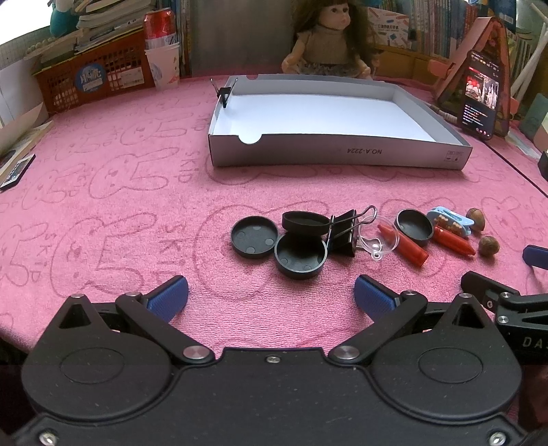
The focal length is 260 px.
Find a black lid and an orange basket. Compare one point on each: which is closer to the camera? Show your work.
Black lid: pixel (253, 236), depth ≈ 18.0 cm
Orange basket: pixel (113, 68), depth ≈ 45.5 cm
Depths: 18.0 < 45.5
Closer: black lid
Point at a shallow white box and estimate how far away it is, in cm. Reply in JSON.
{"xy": [274, 118], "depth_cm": 32.1}
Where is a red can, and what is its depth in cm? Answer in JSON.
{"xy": [160, 23], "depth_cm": 36.0}
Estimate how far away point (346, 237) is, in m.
0.168
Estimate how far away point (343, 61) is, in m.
0.445
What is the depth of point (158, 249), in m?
0.175
